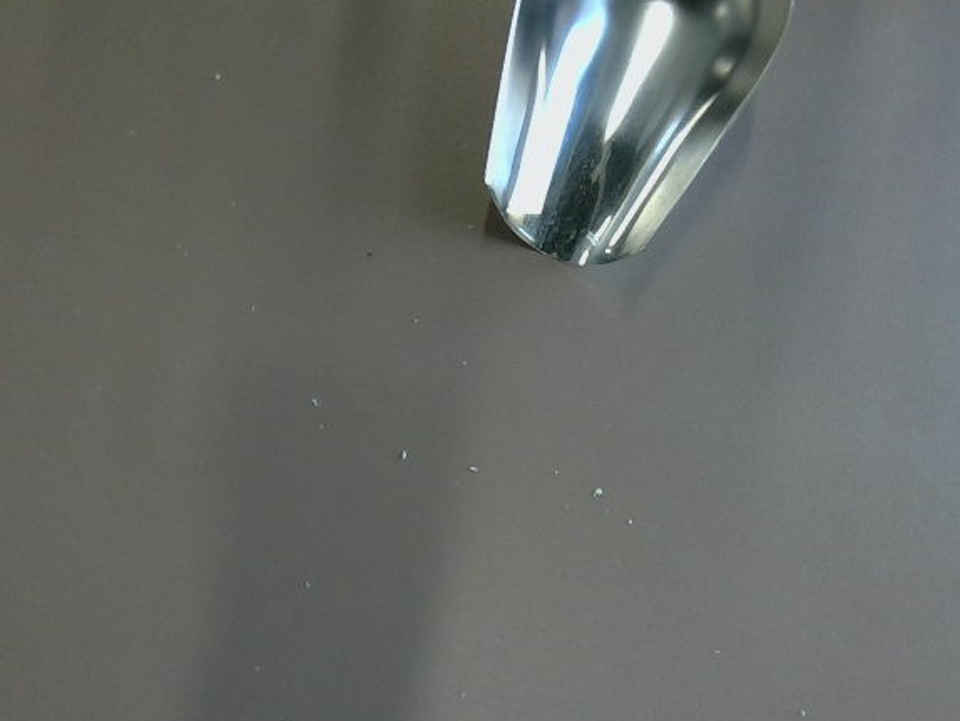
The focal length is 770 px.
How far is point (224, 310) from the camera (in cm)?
31.9
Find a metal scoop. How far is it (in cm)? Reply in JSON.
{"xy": [629, 76], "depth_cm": 29.5}
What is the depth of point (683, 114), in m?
0.29
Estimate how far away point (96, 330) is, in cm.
32.0
